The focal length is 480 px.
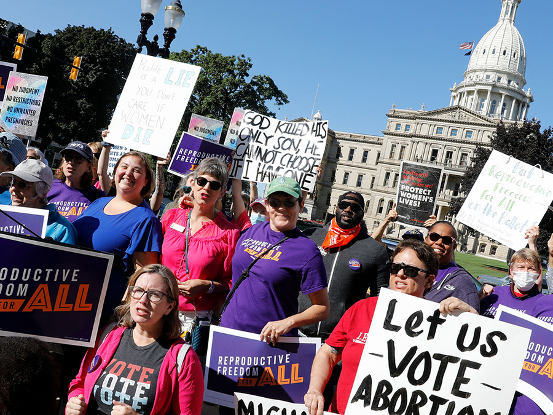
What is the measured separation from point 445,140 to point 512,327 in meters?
78.8

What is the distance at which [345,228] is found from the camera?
4086 mm

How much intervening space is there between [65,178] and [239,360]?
8.99ft

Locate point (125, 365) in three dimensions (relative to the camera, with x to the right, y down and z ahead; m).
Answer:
(-0.80, 0.83, 2.50)

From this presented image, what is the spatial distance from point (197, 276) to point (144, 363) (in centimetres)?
108

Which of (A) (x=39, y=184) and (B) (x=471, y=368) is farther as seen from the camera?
(A) (x=39, y=184)

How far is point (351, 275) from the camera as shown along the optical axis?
12.7 ft

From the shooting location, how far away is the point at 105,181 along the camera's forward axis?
5.14 metres

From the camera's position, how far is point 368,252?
3944mm

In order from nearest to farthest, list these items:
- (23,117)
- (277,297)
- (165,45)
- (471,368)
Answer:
(471,368)
(277,297)
(23,117)
(165,45)

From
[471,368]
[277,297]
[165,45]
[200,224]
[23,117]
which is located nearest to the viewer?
[471,368]

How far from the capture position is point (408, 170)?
885 centimetres

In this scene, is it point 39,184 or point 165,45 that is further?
point 165,45

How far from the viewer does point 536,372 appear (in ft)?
10.2

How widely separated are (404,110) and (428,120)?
4096mm

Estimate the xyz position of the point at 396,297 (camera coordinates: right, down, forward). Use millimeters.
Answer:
(586, 442, 2393)

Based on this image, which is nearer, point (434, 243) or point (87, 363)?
point (87, 363)

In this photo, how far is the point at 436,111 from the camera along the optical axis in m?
77.5

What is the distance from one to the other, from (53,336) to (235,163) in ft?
12.7

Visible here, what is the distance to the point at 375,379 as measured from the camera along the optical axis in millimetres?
2362

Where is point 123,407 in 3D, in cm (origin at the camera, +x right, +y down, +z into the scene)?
(-75, 98, 232)

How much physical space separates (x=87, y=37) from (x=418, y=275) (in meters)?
43.5

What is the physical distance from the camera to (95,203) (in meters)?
3.66
